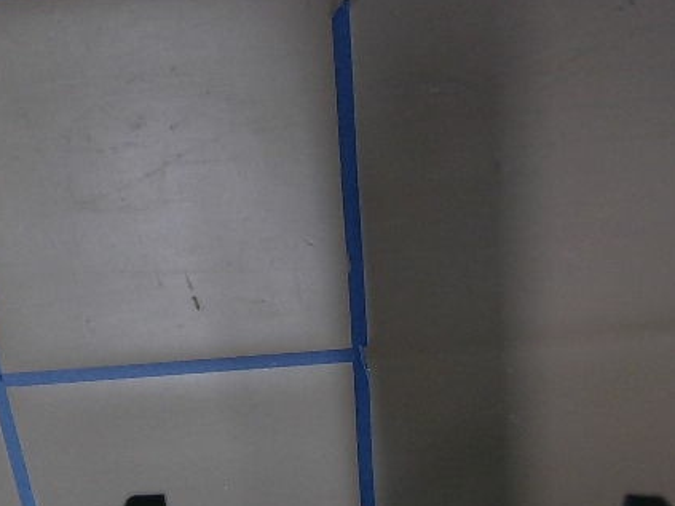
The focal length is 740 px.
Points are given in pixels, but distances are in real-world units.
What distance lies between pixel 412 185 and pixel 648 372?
0.205 m

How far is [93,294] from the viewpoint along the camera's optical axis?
45.9 cm

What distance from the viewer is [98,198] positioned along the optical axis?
439 mm

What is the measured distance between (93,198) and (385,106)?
7.14 inches

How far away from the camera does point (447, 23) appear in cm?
41.6

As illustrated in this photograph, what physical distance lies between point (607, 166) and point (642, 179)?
0.93 inches

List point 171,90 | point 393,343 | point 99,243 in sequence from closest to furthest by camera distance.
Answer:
point 171,90 → point 99,243 → point 393,343

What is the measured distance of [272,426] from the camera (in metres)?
0.494

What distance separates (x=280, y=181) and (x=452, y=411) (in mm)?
194

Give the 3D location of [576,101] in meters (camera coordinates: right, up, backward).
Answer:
(0.138, 0.088, -0.432)

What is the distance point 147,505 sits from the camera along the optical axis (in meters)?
0.139

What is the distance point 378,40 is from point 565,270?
183 millimetres

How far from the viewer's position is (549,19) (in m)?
0.418

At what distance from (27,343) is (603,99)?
1.259ft

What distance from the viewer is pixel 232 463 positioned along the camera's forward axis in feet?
1.647

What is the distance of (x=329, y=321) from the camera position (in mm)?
470

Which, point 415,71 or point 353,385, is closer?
point 415,71

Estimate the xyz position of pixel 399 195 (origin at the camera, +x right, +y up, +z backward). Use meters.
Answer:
(0.037, 0.034, -0.446)

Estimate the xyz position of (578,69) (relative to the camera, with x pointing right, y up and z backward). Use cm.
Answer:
(13.7, 10.4, -42.6)

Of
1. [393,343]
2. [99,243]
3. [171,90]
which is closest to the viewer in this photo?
[171,90]

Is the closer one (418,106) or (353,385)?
(418,106)

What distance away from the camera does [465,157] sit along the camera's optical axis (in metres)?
0.440
